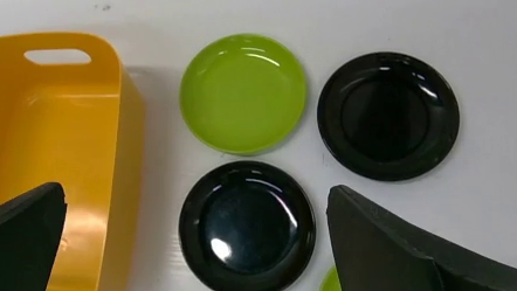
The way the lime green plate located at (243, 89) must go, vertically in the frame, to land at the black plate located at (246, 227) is down.
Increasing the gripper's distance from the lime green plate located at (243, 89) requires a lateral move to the left.
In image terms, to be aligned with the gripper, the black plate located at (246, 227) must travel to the left.
